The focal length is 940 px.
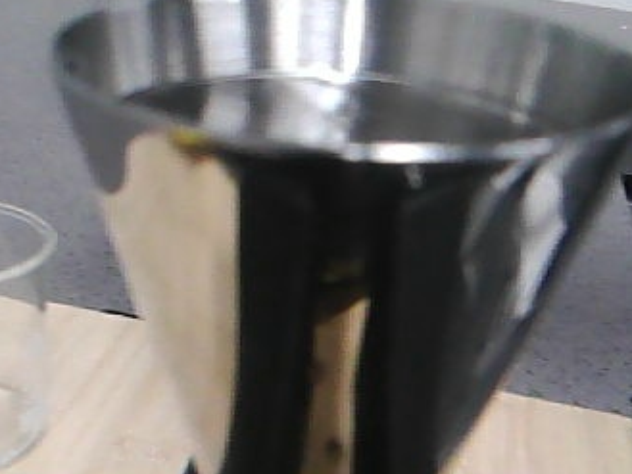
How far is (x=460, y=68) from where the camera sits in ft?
0.35

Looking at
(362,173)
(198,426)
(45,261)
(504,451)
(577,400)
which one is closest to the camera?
(362,173)

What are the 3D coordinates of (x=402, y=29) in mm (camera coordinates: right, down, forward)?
(10, -23, 107)

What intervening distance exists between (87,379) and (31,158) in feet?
0.82

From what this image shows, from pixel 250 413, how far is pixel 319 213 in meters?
0.02

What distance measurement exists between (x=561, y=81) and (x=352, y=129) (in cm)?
2.3

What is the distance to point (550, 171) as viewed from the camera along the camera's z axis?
0.06 m

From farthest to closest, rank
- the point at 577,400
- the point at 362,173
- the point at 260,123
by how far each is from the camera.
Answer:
1. the point at 577,400
2. the point at 260,123
3. the point at 362,173

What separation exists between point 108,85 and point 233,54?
0.02 metres

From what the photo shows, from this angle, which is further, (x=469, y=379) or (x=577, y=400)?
(x=577, y=400)

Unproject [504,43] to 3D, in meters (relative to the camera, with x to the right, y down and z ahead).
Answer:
(0.020, -0.021, 0.102)

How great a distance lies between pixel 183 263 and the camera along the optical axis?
0.215 ft

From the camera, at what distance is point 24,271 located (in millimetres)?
242

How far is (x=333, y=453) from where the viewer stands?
0.07m

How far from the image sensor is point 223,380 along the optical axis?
2.78 inches

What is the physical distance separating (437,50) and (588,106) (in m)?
0.02

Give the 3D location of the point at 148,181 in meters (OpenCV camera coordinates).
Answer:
(-0.011, -0.004, 0.063)

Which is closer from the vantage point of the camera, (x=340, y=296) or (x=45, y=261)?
(x=340, y=296)

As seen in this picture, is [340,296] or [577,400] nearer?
[340,296]

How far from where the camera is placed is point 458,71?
0.348 ft

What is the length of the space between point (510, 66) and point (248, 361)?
51 mm

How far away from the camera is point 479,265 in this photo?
64mm

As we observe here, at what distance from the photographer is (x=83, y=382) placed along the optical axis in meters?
0.30
